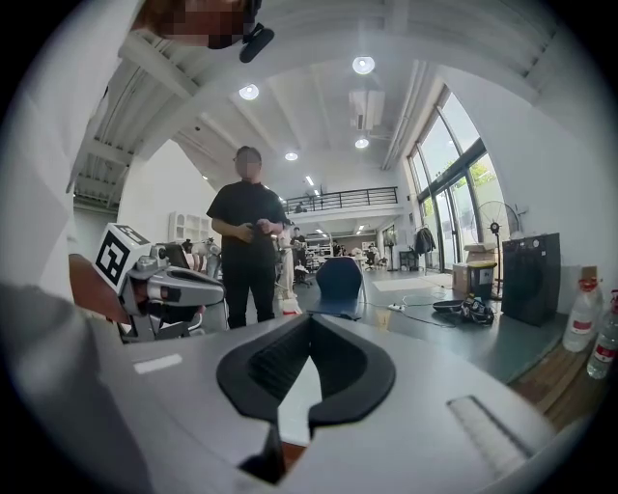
Estimate how far from the lens the surface at (187, 179) is.
Looks like 289 cm.

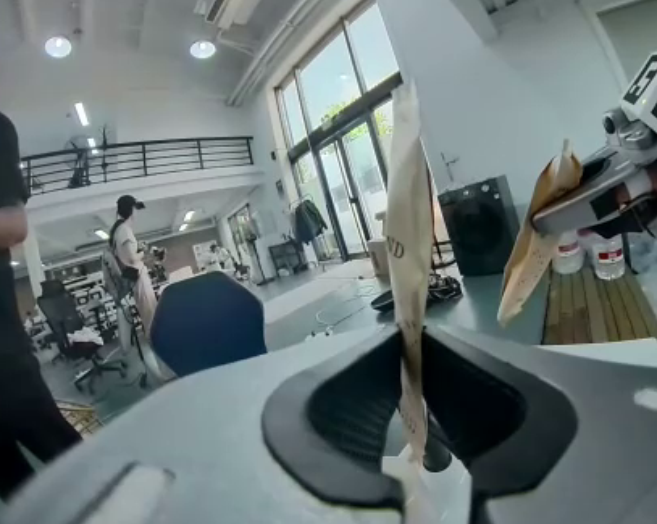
Estimate how far from the lens the surface at (594, 129) is.
Looks like 115 cm.

